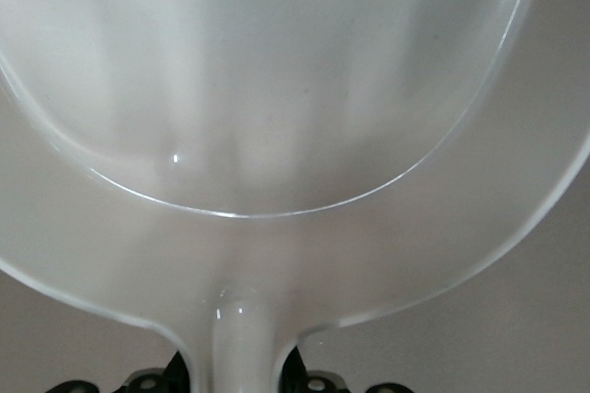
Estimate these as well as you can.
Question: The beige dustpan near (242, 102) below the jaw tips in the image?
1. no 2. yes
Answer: 1

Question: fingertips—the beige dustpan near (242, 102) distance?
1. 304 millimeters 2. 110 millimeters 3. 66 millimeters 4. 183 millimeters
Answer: 2

